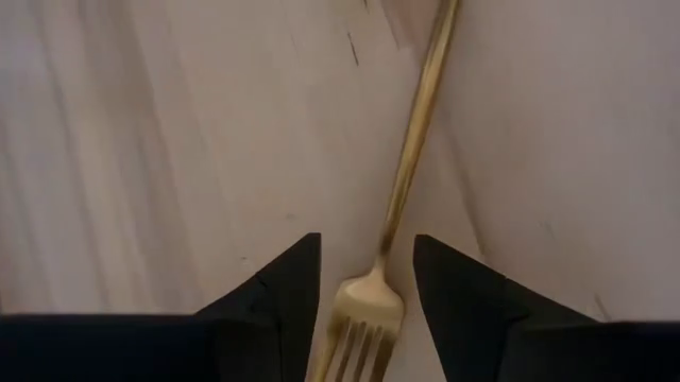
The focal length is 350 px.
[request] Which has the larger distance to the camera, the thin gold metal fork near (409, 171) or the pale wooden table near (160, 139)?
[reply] Looks like the pale wooden table.
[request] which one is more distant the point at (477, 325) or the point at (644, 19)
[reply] The point at (644, 19) lies farther out.
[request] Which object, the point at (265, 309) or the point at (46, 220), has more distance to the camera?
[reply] The point at (46, 220) lies farther out.
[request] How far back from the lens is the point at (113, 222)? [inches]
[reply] About 6.2 inches from the camera.
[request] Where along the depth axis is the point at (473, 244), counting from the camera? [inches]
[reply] 4.9 inches.
